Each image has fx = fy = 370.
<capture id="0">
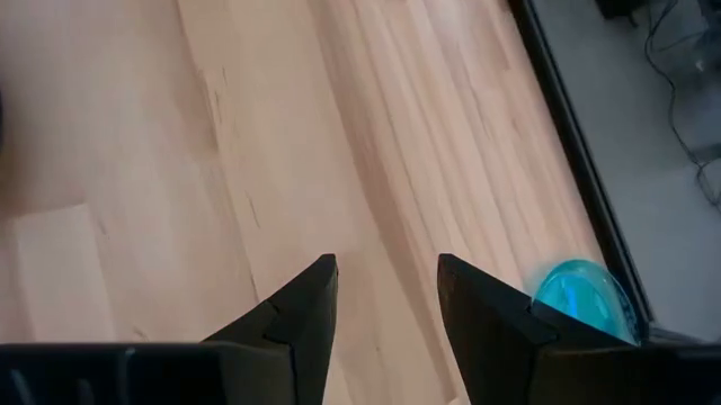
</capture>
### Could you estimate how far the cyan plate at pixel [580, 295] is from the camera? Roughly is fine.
Approx. 41cm.

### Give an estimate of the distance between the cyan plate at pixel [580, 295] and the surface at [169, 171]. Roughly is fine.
Approx. 43cm.

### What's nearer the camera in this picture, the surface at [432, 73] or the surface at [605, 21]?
The surface at [432, 73].

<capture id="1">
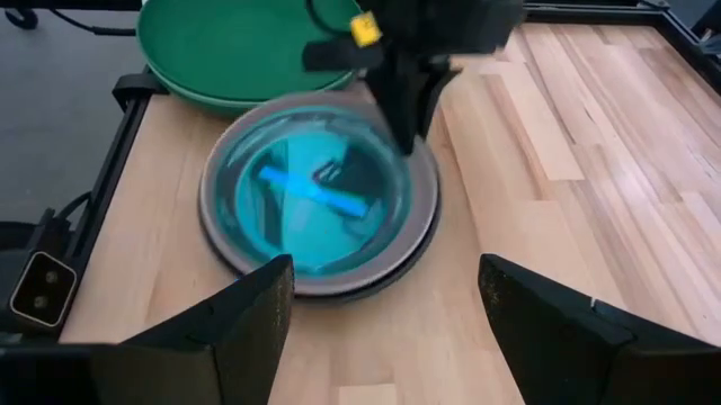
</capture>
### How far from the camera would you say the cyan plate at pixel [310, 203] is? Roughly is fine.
Approx. 30cm.

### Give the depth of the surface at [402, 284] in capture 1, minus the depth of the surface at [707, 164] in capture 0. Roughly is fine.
-179cm.

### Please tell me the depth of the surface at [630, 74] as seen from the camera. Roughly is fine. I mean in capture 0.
Approx. 202cm.

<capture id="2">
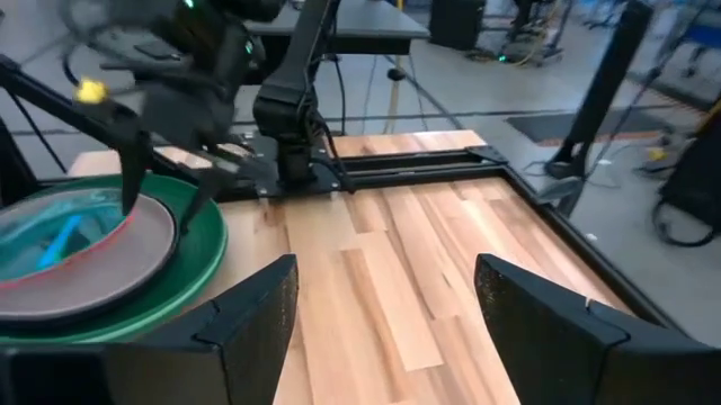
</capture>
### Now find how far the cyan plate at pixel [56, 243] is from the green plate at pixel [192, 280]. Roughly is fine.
Approx. 17cm.

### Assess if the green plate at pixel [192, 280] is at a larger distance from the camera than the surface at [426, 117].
No.

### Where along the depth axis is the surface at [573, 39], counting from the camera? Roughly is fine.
Approx. 504cm.

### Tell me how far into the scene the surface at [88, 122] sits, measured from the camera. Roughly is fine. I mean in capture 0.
Approx. 26cm.

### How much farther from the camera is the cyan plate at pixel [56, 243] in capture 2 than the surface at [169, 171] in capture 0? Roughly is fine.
13cm.

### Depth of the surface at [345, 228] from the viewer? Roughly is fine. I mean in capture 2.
Approx. 52cm.

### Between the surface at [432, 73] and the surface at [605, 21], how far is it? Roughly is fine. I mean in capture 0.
Approx. 230cm.

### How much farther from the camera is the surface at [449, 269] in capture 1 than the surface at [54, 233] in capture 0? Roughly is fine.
8cm.

